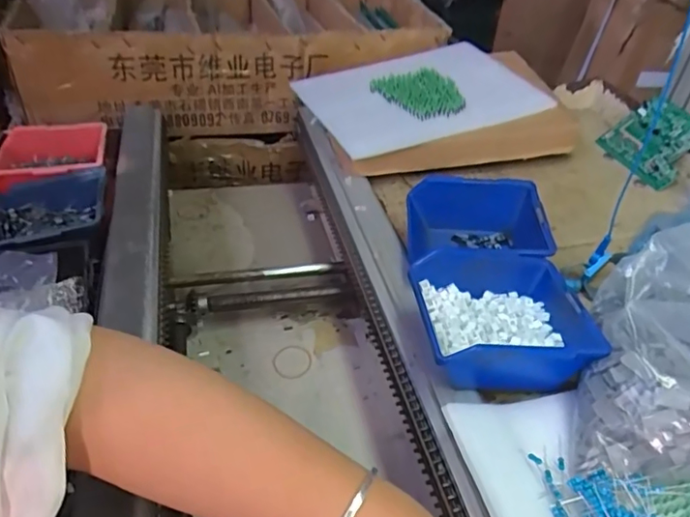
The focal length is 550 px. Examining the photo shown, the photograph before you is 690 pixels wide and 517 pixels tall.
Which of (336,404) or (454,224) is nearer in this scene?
(336,404)

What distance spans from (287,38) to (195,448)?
2.473ft

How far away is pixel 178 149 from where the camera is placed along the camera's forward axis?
0.92 meters

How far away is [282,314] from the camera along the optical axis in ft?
2.17

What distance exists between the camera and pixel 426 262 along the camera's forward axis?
0.48 m

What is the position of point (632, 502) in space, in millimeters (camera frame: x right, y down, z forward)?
(190, 161, 355)

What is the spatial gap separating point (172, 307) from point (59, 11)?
2.618ft

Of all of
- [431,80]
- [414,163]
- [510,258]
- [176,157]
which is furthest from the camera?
[176,157]

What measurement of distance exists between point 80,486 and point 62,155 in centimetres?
56.9

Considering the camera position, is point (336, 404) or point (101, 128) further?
point (101, 128)

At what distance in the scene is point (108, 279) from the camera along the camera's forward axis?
51.7 cm

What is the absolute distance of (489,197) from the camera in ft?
1.95

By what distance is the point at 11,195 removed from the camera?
0.66 meters

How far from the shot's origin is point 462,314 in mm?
466

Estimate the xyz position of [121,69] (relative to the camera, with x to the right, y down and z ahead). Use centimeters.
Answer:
(-34.8, -29.4, 86.0)

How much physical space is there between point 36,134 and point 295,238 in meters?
0.38

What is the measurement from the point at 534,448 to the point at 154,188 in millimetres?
481

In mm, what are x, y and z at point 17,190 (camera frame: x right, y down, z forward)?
(-398, -82, 662)

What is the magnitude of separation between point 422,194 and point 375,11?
0.75m

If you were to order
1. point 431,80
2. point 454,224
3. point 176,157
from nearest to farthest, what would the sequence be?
1. point 454,224
2. point 431,80
3. point 176,157

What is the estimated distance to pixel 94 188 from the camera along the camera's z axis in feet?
2.21

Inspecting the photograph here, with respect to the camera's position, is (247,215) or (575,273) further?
(247,215)

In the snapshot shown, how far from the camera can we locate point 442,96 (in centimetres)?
73.7
